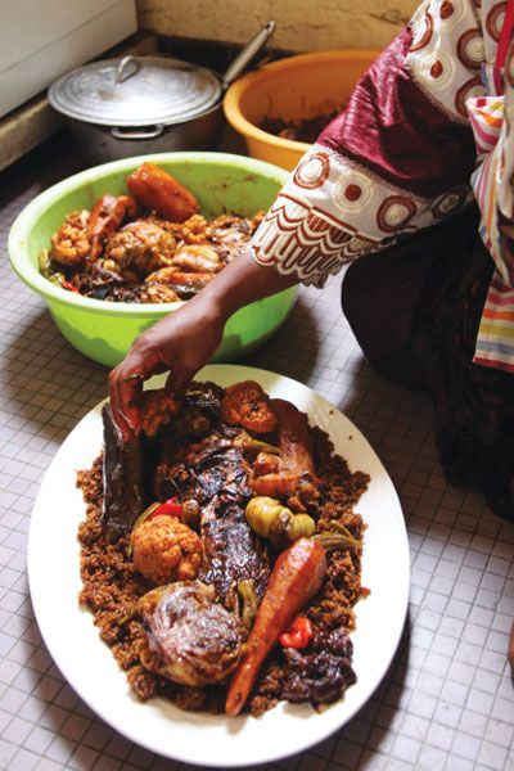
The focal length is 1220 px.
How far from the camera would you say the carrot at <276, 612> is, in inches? 45.8
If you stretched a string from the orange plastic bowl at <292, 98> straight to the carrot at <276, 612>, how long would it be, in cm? 104.2
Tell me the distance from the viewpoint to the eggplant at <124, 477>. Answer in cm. 127.1
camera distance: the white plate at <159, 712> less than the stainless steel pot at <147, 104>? yep
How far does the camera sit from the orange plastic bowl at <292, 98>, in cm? 195.5
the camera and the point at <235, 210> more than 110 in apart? nope
